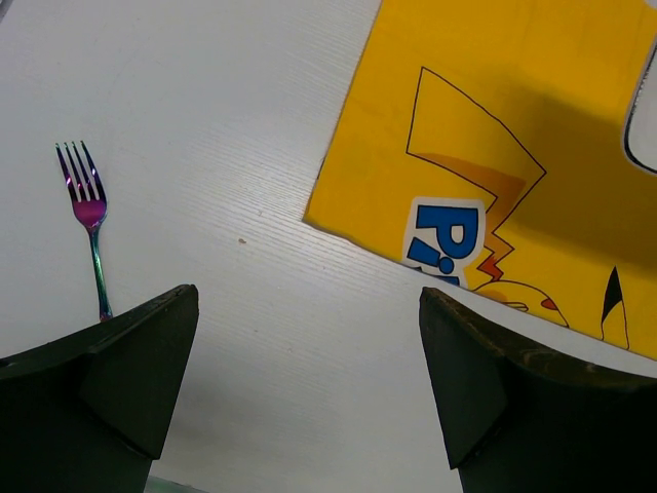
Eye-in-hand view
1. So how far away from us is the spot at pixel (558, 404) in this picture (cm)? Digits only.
6.0
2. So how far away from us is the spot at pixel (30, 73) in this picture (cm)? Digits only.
33.3
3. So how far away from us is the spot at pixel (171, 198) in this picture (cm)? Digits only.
34.7
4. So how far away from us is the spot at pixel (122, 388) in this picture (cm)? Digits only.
9.6
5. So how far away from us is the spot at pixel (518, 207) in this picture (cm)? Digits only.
41.1
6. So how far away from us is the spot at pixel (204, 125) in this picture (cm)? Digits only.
35.7
